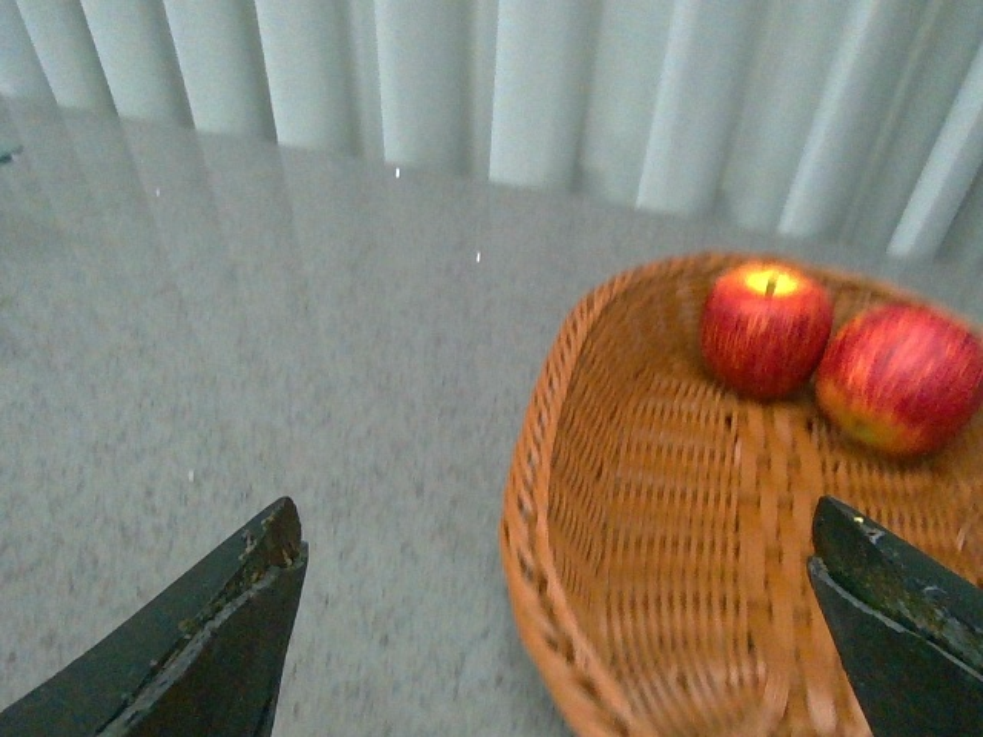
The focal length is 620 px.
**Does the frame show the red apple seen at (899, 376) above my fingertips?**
Yes.

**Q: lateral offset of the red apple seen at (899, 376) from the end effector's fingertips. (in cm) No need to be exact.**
About 18 centimeters to the right, I think.

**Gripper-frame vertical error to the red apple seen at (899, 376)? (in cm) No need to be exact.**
The gripper should go 7 centimeters down.

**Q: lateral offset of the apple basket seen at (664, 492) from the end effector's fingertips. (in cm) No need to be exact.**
About 8 centimeters to the right, I think.

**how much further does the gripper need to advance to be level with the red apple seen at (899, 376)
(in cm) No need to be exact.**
About 16 centimeters.

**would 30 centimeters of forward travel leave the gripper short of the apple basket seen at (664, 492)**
no

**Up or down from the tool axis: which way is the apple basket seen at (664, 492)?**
You'd move down.

